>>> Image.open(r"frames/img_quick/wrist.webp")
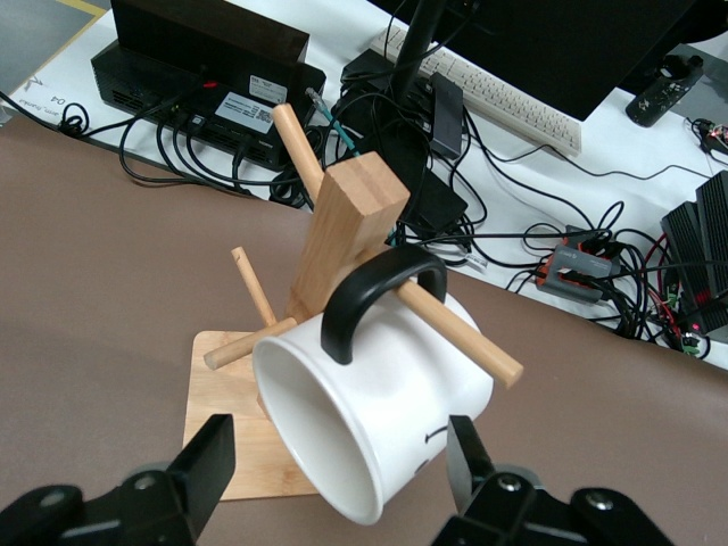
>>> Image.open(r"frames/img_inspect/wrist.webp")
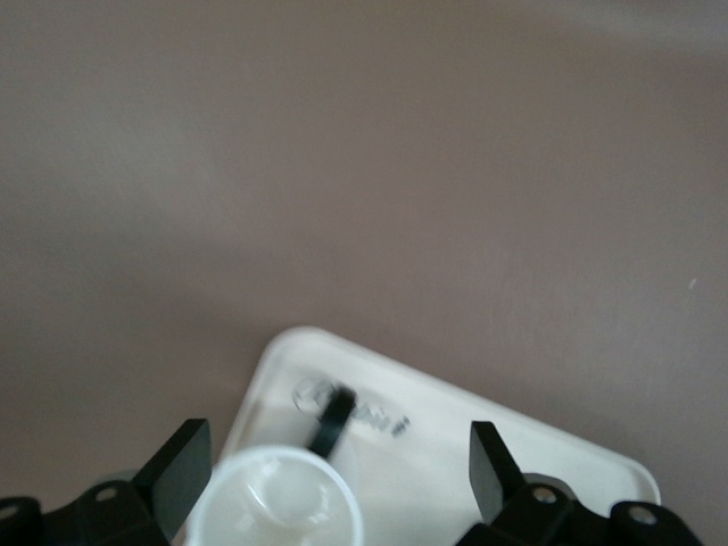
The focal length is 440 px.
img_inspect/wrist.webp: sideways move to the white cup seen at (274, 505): left 6 cm
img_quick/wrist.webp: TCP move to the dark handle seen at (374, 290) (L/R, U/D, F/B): right 1 cm / up 6 cm / forward 1 cm
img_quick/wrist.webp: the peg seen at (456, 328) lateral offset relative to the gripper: right 4 cm
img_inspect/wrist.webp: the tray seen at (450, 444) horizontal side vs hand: right
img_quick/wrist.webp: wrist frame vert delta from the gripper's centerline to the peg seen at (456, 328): up 4 cm
